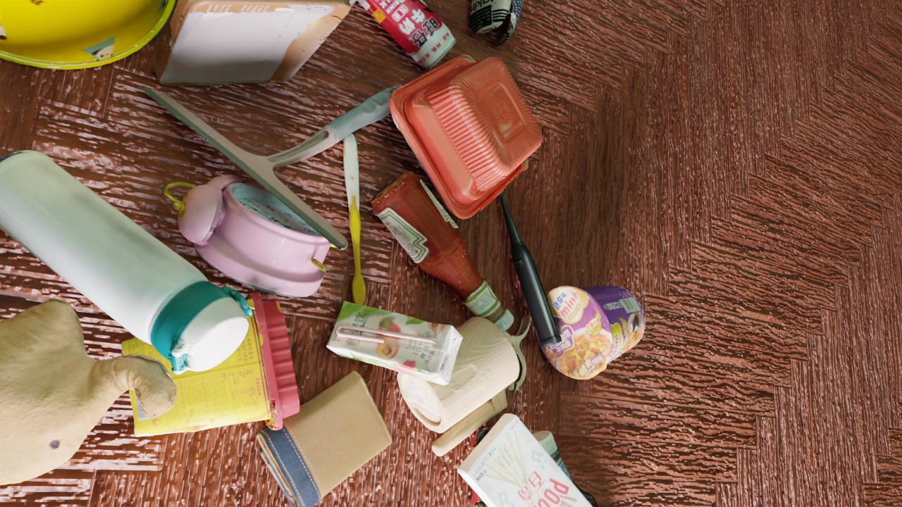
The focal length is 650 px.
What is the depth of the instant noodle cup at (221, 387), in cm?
54.8
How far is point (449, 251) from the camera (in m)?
0.680
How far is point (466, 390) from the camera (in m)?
0.652
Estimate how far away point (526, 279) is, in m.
0.766
